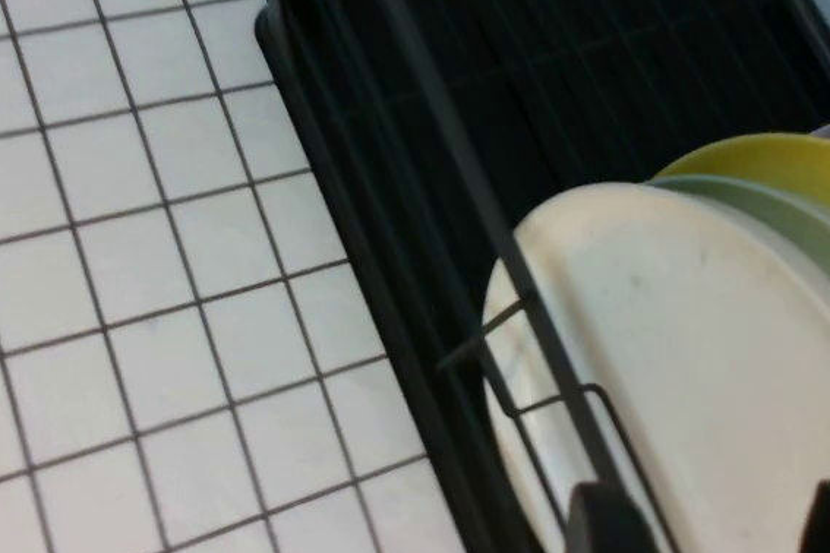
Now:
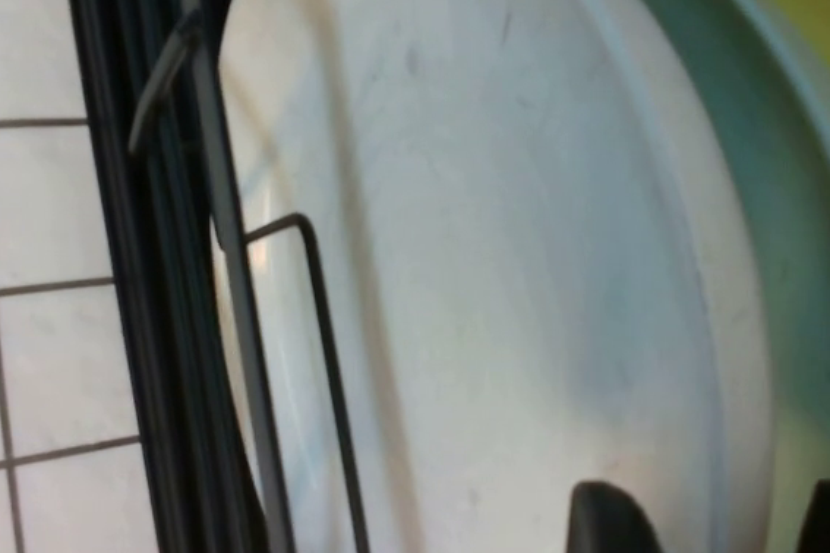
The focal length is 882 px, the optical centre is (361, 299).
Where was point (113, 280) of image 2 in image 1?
[427, 456]
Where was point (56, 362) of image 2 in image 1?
[405, 521]
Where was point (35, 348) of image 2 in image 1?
[391, 515]
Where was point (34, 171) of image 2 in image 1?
[363, 396]
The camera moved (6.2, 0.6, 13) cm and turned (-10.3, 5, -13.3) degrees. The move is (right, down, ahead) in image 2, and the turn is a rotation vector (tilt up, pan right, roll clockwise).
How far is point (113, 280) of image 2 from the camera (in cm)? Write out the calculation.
Match in image 1: (427, 456)
Lens distortion: small
With the camera's turn undone = (427, 456) rotated by (10.3, -5, 13.3) degrees = (331, 299)
Parallax in x = 331 - 113 = 218 px
Pixels from centre = 331 - 361 = -30 px
Depth = (focal length · move right - pixels from centre · move ahead) / parallax = (882 · 6.2 - (-30) · 13) / 218 = (5468.4 - (-390)) / 218 = 5858.4 / 218 = 26.9 cm
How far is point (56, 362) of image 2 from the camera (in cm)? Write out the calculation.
Match in image 1: (405, 521)
Lens distortion: small
With the camera's turn undone = (405, 521) rotated by (10.3, -5, 13.3) degrees = (295, 355)
Parallax in x = 295 - 56 = 239 px
Pixels from centre = 295 - 361 = -66 px
Depth = (focal length · move right - pixels from centre · move ahead) / parallax = (882 · 6.2 - (-66) · 13) / 239 = (5468.4 - (-858)) / 239 = 6326.4 / 239 = 26.5 cm
